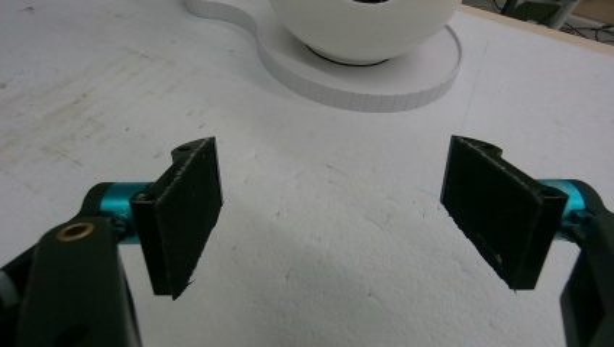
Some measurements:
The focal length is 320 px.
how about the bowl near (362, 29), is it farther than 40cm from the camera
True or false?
false

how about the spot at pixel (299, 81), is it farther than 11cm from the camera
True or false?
true

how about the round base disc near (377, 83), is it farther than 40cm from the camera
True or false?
false

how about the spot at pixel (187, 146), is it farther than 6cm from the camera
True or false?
true

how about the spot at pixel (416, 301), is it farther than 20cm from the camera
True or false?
false

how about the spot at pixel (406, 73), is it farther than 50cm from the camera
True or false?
false

